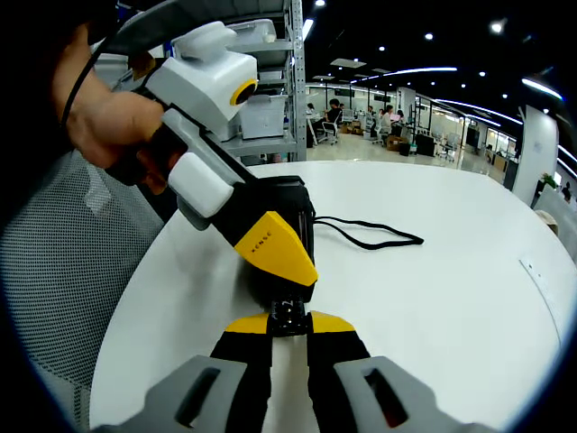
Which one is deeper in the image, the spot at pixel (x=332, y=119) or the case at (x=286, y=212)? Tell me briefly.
the spot at pixel (x=332, y=119)
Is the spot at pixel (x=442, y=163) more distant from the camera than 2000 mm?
Yep.
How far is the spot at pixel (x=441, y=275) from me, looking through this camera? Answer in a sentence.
It's 150 mm away.
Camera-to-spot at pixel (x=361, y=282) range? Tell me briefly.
159 mm, roughly.
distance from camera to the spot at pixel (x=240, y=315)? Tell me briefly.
Around 138 mm.
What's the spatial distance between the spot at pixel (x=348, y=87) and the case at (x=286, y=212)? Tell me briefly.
Somewhere around 6652 mm.
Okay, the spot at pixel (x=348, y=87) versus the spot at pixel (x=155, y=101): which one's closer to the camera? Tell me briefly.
Going with the spot at pixel (x=155, y=101).
